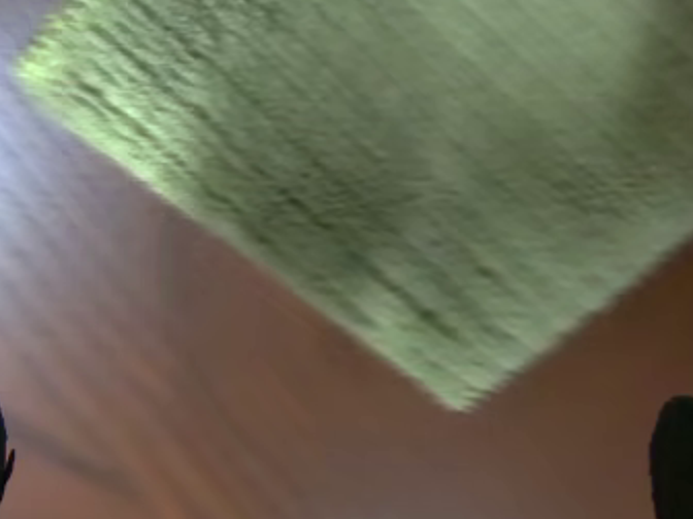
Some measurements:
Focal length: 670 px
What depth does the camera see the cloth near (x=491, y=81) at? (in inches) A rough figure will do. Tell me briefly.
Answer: 5 inches, roughly.
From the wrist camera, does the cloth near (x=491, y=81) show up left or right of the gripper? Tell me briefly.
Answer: Confirmed: right.
